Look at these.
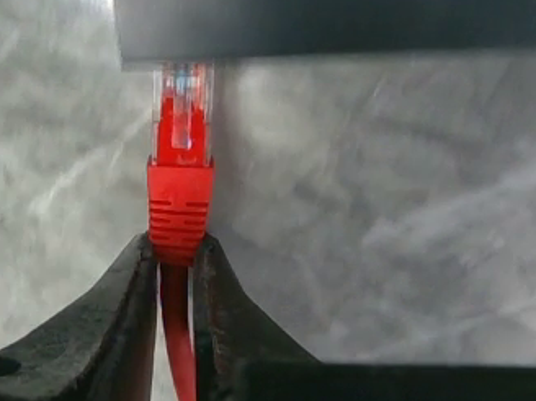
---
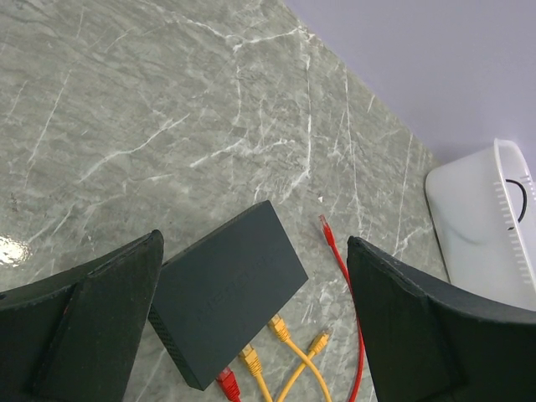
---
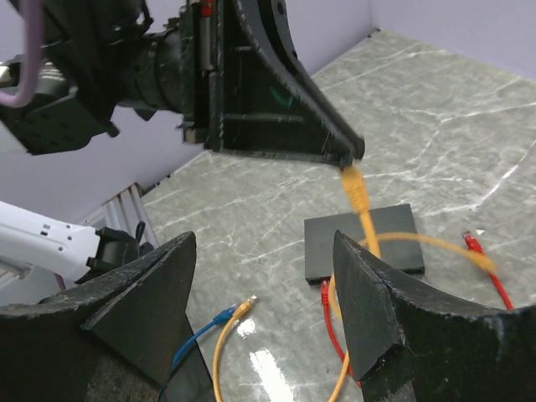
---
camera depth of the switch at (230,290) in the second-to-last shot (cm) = 29.1
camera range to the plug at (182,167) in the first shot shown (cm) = 12.5
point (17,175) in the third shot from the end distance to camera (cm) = 14.8
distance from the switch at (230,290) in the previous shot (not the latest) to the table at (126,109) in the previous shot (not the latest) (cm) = 18.8
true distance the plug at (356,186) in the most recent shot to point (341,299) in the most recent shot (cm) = 8.9
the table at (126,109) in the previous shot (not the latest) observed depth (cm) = 29.3
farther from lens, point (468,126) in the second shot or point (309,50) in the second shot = point (468,126) in the second shot
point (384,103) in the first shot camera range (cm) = 13.1
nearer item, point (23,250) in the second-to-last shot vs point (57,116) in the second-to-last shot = point (23,250) in the second-to-last shot
